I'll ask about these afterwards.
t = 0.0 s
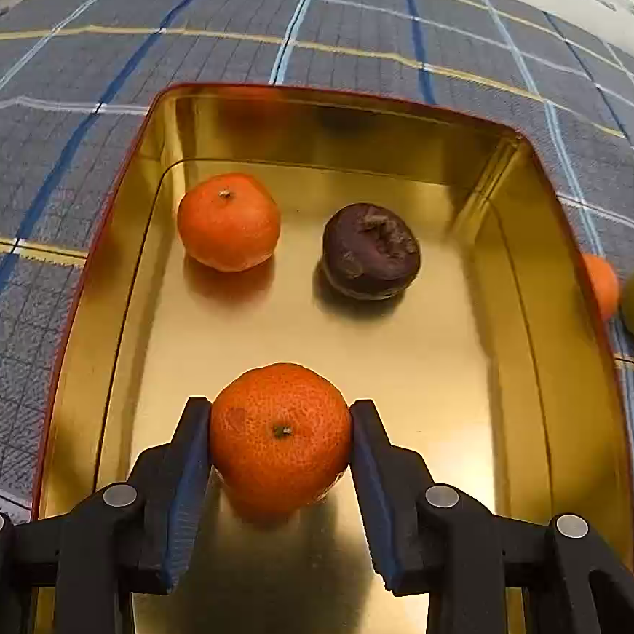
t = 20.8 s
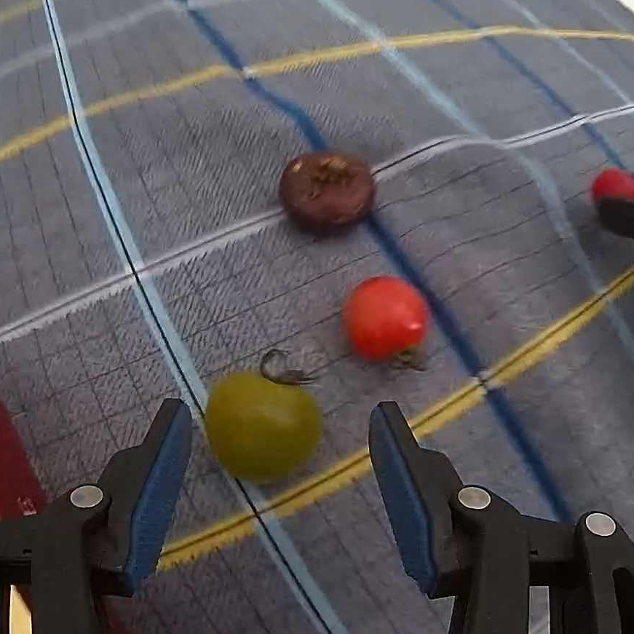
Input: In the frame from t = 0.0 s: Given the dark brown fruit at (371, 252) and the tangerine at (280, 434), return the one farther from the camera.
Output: The dark brown fruit
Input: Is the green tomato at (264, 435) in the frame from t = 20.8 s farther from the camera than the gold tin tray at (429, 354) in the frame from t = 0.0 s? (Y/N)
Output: N
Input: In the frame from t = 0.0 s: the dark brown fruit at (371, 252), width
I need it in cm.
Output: Around 4.1 cm
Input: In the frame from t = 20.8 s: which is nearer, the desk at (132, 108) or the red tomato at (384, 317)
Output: The red tomato
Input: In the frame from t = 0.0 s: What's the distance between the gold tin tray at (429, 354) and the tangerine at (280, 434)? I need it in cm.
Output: Around 9.7 cm
